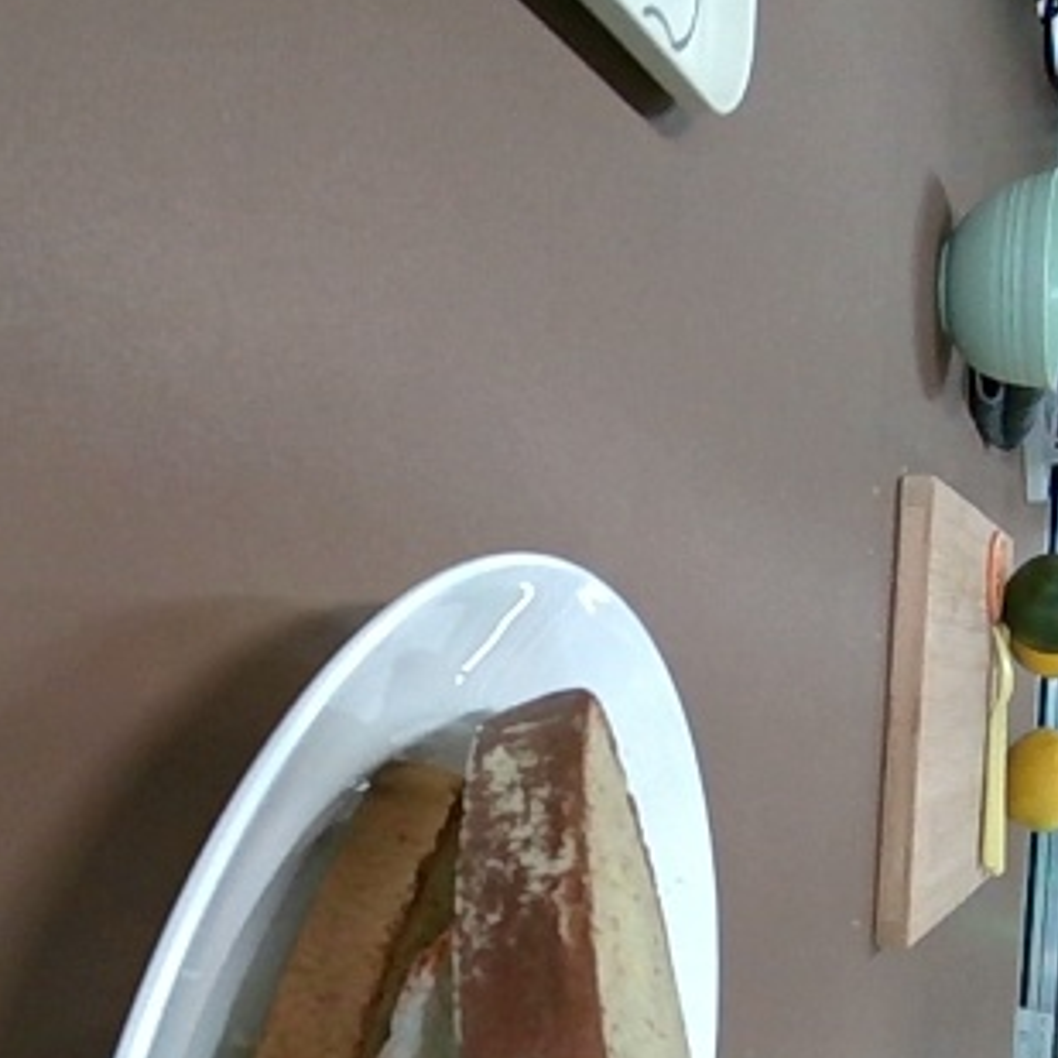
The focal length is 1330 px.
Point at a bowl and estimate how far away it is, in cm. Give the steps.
Position in the image: (1004, 261)
Opposite edges: (999, 379), (1007, 188)
Apparent size = √((1007 - 999)² + (379 - 188)²) = 191 px
Actual size ≈ 10.3 cm
Depth = focal length × actual size / apparent size = 1330 × 10.3 / 191 = 71.7 cm
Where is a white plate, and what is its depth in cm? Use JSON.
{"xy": [494, 635], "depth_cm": 22.5}
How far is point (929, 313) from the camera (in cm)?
70.2
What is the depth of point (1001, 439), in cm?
90.6
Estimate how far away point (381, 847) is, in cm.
20.5
